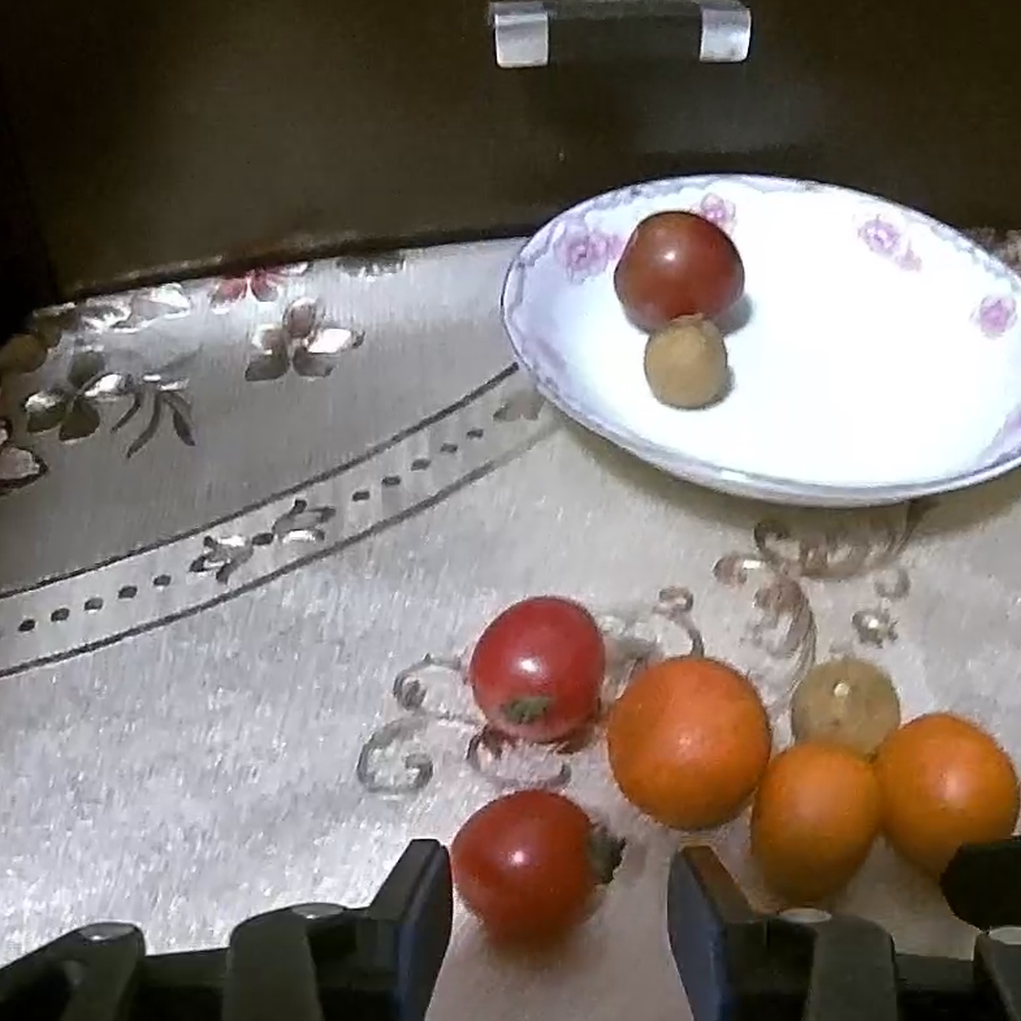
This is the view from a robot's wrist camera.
The red tomato located at (x=535, y=669) is fixed. To meet it, should the flowered plate located at (x=895, y=363) go farther from the camera or closer to the camera? Reply with one of those two words.

closer

Quick check: is the red tomato located at (x=535, y=669) too wide for fingers that open to 10 mm? Answer yes or no.

yes

If we moved the flowered plate located at (x=895, y=363) instead of the camera, which way sideways would it need to go to be horizontally centred in the photo?

left

